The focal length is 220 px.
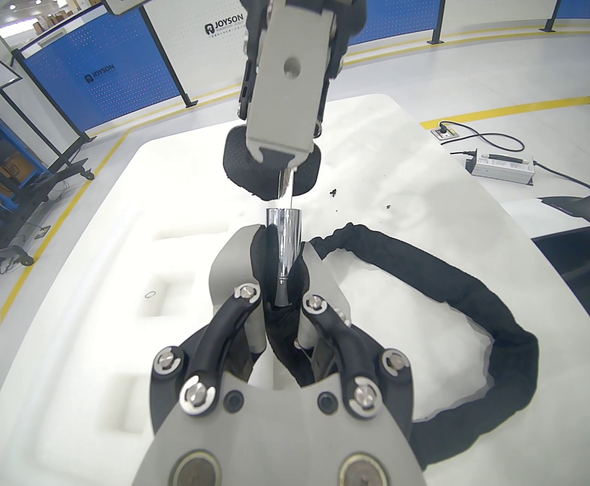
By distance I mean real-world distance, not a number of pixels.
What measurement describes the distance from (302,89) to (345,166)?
0.945 feet

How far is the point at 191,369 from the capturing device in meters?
0.064

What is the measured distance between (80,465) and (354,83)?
2690 mm

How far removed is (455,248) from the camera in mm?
222

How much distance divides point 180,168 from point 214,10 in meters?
2.738

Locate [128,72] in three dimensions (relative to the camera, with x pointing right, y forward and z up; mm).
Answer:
(-1747, 2343, 1984)

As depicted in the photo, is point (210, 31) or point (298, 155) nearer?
point (298, 155)

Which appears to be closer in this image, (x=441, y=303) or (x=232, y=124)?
(x=441, y=303)

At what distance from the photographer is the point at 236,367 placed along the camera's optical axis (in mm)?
77

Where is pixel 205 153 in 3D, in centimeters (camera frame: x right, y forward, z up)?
(-15.6, 44.5, 19.1)

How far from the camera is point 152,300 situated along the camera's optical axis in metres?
0.217

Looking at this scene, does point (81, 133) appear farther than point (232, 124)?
Yes

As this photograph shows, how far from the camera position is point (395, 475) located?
0.147ft

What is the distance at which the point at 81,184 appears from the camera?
2011 mm

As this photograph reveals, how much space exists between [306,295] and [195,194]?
1.083ft

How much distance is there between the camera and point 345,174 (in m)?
0.331

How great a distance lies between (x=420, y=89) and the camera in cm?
172.5
